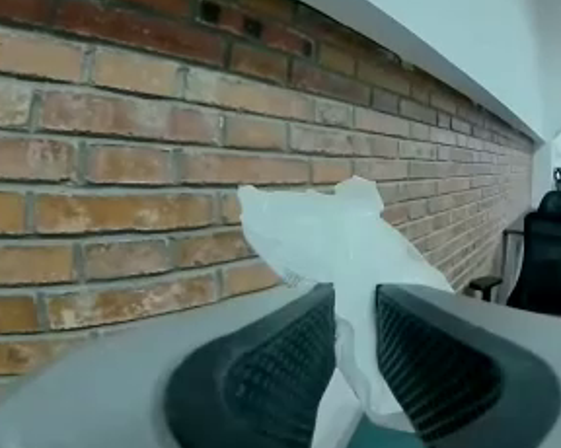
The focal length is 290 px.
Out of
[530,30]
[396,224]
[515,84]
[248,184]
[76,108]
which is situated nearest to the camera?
[76,108]

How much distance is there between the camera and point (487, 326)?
0.227ft

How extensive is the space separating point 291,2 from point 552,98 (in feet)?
9.871

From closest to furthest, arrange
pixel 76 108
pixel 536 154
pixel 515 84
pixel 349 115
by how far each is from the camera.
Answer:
pixel 76 108, pixel 349 115, pixel 515 84, pixel 536 154

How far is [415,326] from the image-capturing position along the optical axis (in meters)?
0.086

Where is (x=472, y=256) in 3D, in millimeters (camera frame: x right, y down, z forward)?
(859, 189, 1187)

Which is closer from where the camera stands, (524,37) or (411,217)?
(411,217)

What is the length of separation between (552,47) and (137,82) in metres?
3.379

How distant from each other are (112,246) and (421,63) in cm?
73.7

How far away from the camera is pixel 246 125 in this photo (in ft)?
1.454

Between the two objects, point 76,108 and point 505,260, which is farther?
point 505,260

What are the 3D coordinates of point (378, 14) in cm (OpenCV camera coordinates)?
(15.8, -35.6, 39.5)

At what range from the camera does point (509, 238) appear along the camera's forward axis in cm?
153.5

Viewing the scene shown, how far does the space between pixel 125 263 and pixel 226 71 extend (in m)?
0.301

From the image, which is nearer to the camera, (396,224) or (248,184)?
(248,184)

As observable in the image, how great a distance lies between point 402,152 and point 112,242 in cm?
66.4

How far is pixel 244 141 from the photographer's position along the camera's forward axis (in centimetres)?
44.7

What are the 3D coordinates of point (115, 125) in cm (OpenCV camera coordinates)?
(-20.9, -11.1, 34.1)

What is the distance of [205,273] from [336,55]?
18.39 inches

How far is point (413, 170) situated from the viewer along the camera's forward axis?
2.493ft

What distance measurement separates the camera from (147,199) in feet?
1.263

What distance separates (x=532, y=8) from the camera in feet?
4.789

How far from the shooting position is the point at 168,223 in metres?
0.408
